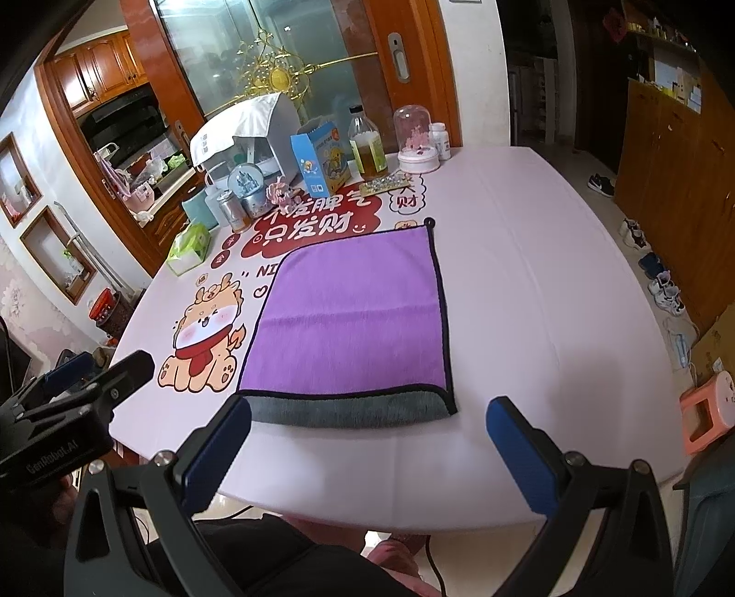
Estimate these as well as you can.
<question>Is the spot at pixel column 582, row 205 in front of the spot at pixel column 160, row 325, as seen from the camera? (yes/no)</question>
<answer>yes</answer>
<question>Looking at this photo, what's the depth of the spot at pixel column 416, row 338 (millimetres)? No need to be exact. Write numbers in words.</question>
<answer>three hundred fifty-eight millimetres</answer>
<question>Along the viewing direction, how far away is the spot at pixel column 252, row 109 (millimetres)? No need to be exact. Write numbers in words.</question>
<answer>five hundred forty-five millimetres</answer>
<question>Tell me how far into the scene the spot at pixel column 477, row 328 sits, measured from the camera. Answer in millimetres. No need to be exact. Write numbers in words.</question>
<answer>three hundred forty-seven millimetres</answer>
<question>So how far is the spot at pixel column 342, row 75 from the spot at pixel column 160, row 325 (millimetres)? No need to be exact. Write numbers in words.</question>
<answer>eight hundred forty-three millimetres</answer>
